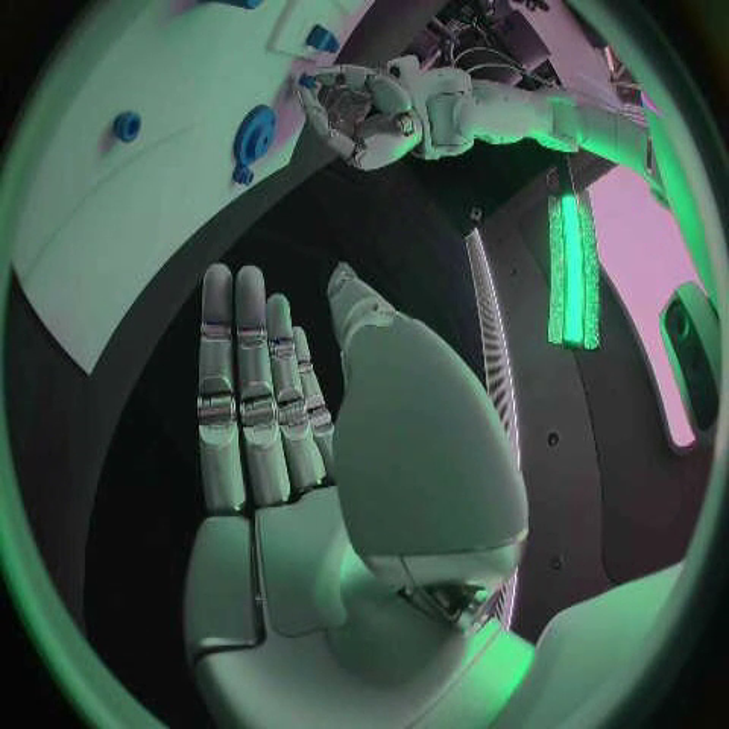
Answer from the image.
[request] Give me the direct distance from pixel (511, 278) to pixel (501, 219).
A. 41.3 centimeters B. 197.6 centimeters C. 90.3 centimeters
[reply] C. 90.3 centimeters
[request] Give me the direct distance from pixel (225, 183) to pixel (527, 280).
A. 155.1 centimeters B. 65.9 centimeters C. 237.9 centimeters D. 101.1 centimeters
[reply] C. 237.9 centimeters
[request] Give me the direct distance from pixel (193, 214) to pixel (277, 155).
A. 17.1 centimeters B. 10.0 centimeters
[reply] A. 17.1 centimeters
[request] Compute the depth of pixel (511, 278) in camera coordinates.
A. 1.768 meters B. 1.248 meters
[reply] A. 1.768 meters
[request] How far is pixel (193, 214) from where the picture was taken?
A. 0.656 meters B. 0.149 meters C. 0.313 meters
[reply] B. 0.149 meters
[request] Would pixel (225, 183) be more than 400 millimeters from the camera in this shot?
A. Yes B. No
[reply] B. No
